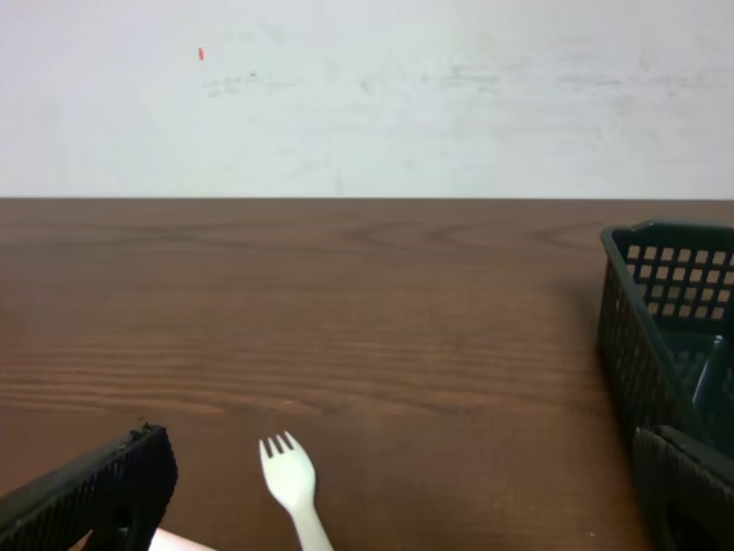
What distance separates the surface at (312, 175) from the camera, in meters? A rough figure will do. Roughly 0.61 m from the viewpoint.
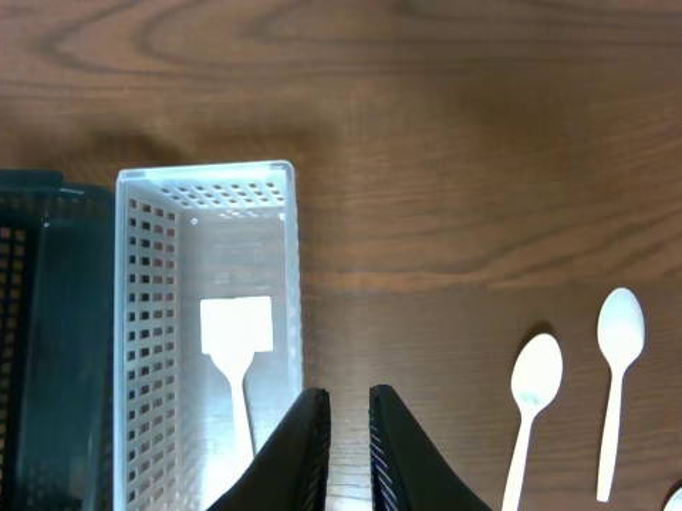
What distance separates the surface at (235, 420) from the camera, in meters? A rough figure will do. Roughly 0.37 m from the viewpoint.
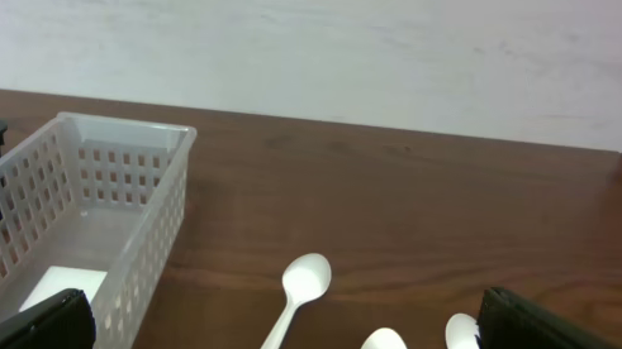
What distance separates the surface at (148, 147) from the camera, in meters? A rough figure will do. Roughly 0.34 m from the viewpoint.
